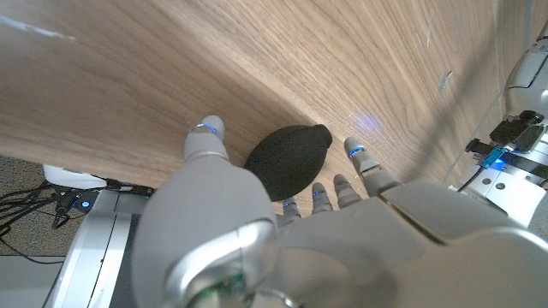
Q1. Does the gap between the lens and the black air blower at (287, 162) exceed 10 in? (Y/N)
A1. N

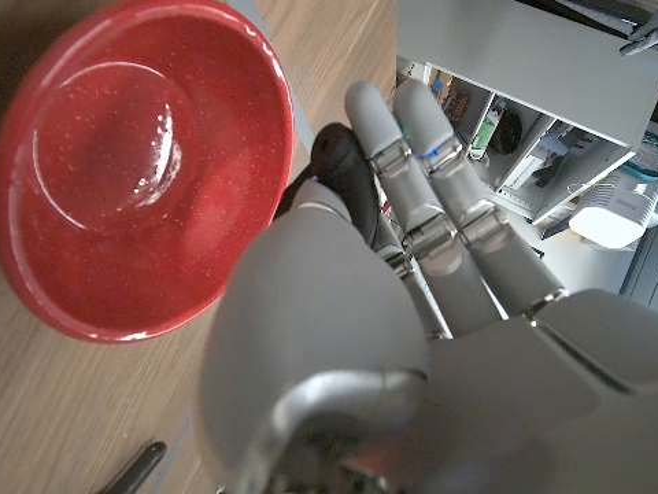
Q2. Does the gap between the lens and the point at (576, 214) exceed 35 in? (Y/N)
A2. Y

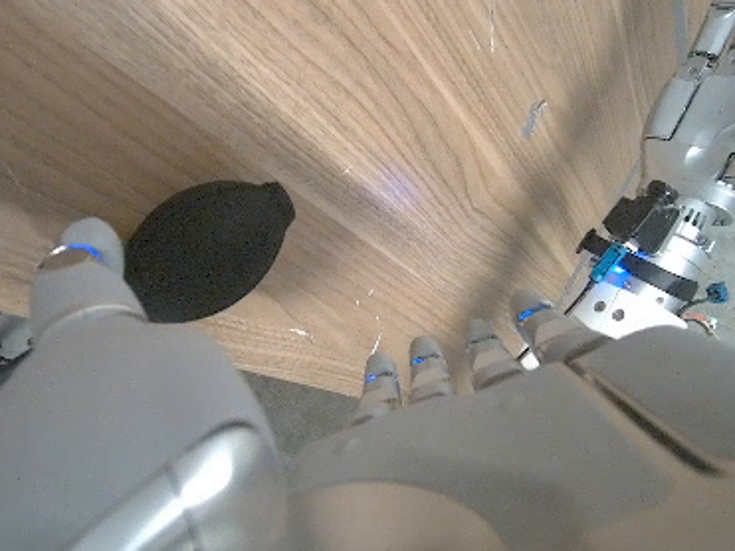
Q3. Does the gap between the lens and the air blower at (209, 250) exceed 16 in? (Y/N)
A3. N

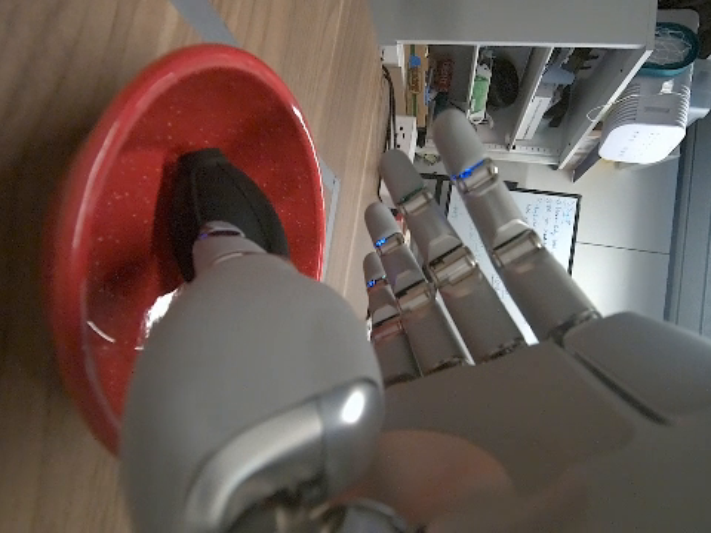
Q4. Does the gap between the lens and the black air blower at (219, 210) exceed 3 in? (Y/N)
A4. Y

